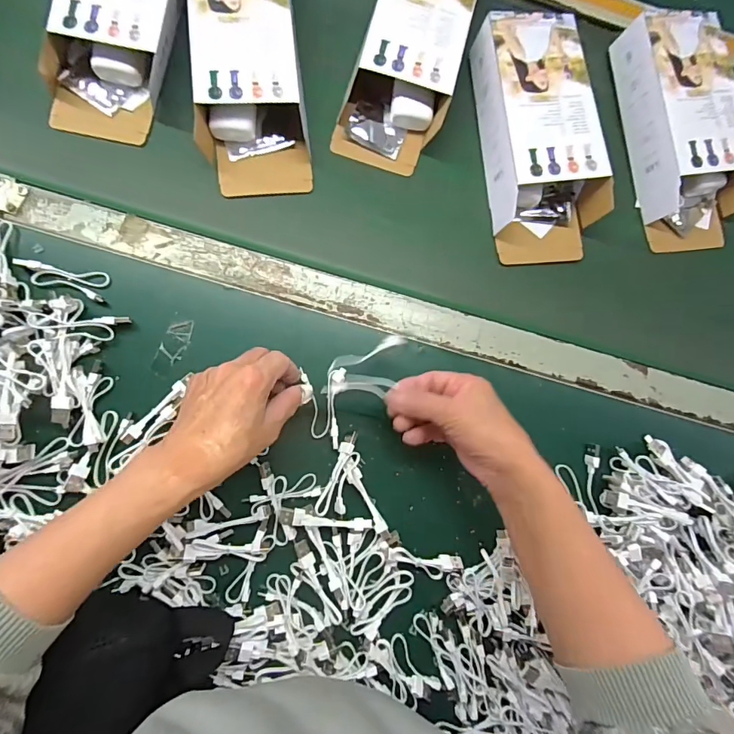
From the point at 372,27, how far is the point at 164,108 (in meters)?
0.23

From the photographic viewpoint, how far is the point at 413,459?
42.1 centimetres

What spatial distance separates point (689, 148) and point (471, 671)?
1.845 ft

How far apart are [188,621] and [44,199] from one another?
0.41 m

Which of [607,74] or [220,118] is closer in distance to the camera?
[220,118]

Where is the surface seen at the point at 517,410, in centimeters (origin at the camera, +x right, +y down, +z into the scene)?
(15.2, 4.4, 43.9)

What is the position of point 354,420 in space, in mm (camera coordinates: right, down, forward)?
(-12, 52, 419)

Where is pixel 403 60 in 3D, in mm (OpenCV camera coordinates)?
(36, -305, 426)

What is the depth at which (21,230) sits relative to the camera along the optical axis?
0.40 meters

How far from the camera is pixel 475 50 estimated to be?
47.1 cm

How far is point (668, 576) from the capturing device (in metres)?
0.39

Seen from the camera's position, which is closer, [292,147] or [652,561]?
[652,561]

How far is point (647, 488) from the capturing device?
0.42m

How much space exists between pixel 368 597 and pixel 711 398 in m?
0.41

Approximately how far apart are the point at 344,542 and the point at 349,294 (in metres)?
0.24

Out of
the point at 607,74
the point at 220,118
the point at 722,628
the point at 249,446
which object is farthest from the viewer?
the point at 607,74

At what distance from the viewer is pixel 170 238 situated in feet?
1.39

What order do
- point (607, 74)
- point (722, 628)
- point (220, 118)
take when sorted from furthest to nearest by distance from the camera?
point (607, 74)
point (220, 118)
point (722, 628)

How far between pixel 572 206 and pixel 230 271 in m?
0.37

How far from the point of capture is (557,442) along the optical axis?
1.433 feet

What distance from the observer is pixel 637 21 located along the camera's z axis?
469mm

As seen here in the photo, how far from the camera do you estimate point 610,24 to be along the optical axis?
0.50 m
